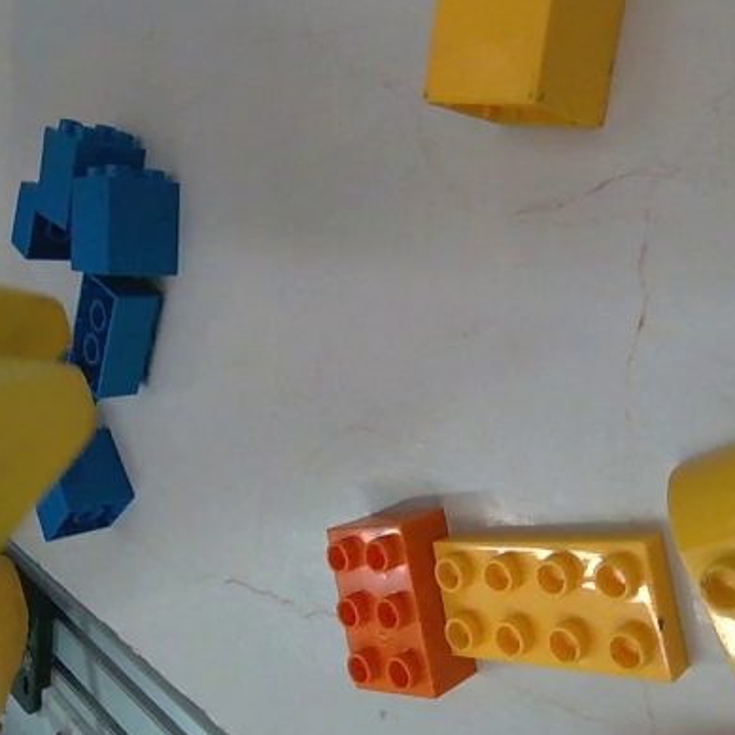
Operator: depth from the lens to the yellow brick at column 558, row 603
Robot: roughly 18.2 centimetres
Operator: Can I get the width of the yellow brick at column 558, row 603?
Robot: roughly 3.2 centimetres
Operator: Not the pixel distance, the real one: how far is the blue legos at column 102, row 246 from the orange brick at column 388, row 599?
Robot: roughly 17.5 centimetres
